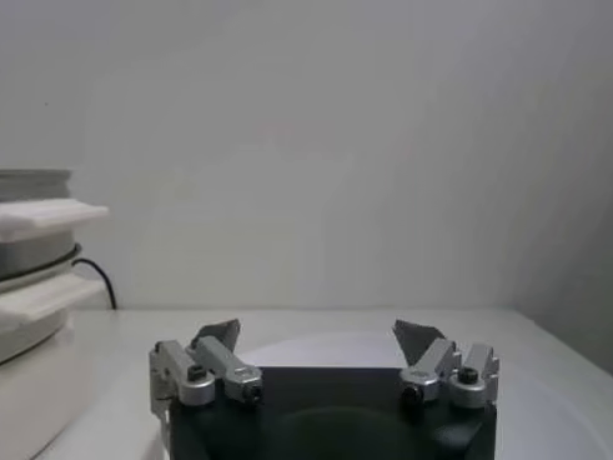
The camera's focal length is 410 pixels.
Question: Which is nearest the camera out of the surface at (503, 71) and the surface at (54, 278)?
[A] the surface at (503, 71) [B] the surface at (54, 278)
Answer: B

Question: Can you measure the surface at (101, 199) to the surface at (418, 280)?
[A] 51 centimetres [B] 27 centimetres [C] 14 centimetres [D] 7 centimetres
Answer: A

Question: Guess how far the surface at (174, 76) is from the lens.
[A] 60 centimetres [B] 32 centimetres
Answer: A

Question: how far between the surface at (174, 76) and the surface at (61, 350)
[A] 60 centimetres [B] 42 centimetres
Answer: B

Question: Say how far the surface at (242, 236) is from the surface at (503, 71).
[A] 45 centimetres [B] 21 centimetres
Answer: A

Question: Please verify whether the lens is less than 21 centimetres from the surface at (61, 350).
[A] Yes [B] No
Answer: B

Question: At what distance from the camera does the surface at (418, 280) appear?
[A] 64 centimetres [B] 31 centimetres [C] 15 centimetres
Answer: A

